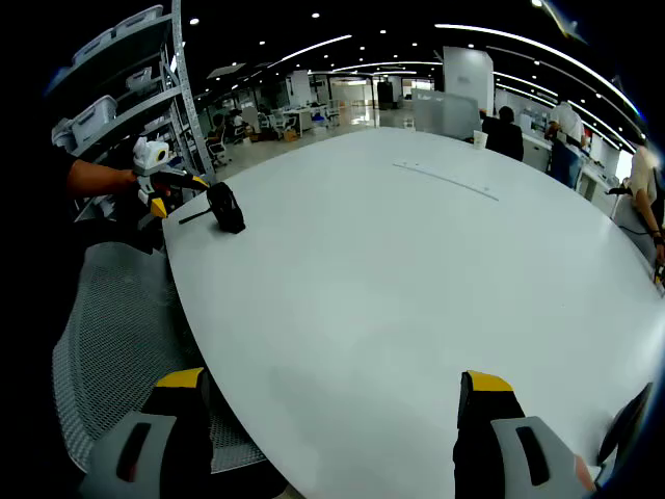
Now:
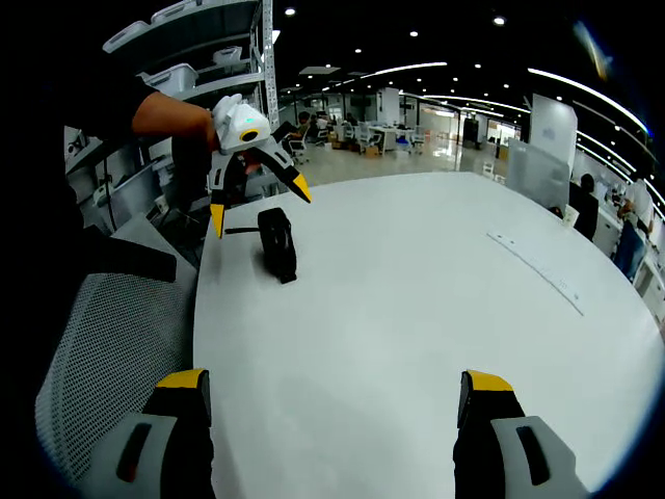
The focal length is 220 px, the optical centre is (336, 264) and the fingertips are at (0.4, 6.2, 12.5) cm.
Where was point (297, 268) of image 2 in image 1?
[244, 221]
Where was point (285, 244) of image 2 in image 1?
[231, 206]
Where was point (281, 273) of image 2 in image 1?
[233, 228]
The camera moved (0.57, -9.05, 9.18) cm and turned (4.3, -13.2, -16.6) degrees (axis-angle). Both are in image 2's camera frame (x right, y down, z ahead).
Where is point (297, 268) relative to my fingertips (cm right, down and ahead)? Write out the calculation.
In image 1: (244, 221)
Lens distortion: too large to triangulate
Depth by eye ≈ 33.8 cm
Right of the camera = (x - centre x) × depth / focal length = (297 - 336) × 33.8 / 220 = -6.0 cm
Down from the camera = (y - centre y) × depth / focal length = (268 - 264) × 33.8 / 220 = 0.6 cm
From the fingertips = (right, down, depth) - fingertips = (-6.0, 0.6, 33.8) - (0.4, 6.2, 12.5) = (-6.4, -5.6, 21.3) cm
Is that point where the fingertips would close? no
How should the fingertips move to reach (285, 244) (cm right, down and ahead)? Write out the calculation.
In image 1: (231, 206)
Lens distortion: too large to triangulate
Depth by eye ≈ 31.2 cm
Right of the camera ≈ -7.4 cm
Down from the camera ≈ -2.8 cm
From the fingertips = (right, down, depth) - fingertips = (-7.4, -2.8, 31.2) - (0.4, 6.2, 12.5) = (-7.8, -9.0, 18.7) cm
Is that point where the fingertips would close? no
